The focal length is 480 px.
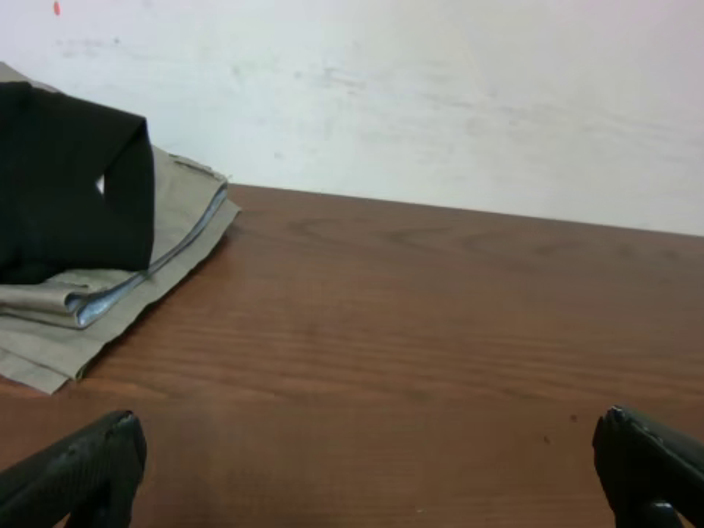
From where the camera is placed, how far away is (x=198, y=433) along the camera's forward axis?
285 mm

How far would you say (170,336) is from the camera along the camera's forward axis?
13.73 inches

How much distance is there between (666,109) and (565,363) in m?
0.426

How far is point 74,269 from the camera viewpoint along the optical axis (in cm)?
31.7

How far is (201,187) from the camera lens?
42.3cm

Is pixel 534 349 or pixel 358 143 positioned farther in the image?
pixel 358 143

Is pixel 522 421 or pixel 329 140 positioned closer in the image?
pixel 522 421

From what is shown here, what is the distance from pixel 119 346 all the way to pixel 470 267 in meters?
0.347

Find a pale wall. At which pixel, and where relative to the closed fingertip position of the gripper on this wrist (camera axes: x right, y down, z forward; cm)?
[487, 88], offset (16.1, -24.6, 47.4)

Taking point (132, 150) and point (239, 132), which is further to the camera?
point (239, 132)

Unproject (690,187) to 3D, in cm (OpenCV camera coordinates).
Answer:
(50.0, -11.4, 67.9)

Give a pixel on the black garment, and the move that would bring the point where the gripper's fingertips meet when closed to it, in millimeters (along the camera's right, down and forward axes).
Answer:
(0,175), offset (-234, -92, 225)

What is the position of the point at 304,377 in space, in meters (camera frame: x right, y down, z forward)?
(-0.033, 0.080, 0.337)

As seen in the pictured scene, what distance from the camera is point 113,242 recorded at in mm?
333

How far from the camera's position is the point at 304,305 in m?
0.409

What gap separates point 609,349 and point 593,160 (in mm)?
315

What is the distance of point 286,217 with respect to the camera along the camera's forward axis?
1.767 ft

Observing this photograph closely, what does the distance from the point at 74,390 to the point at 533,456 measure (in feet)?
0.970

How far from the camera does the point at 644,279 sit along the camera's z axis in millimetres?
573
